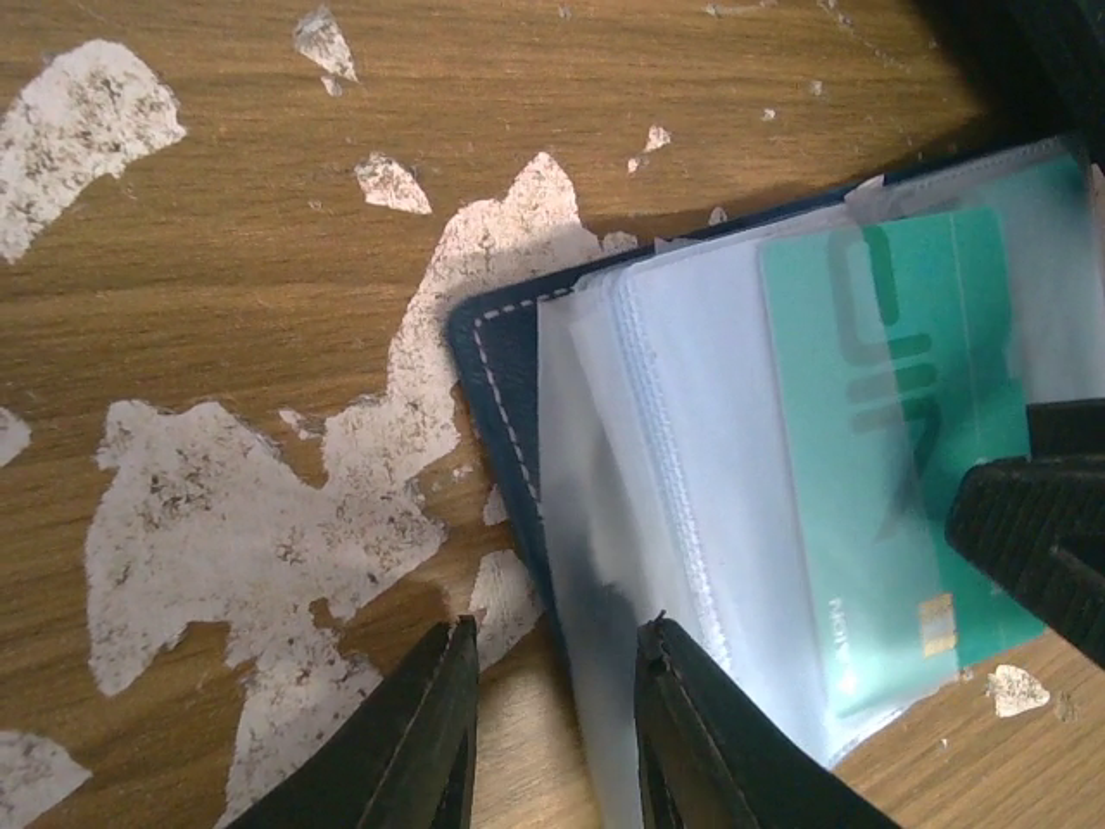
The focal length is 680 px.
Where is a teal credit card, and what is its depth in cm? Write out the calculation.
Pixel: (891, 315)
Endpoints: (878, 226), (944, 681)
Size in pixels = √((944 - 878)² + (681 - 226)²) = 460 px
Actual size ≈ 8.9 cm
Distance from the camera = focal length × actual size / size in pixels = 680 × 8.9 / 460 = 13.2 cm
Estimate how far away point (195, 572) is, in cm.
8.2
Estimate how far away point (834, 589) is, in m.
0.116
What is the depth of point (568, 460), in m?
0.100
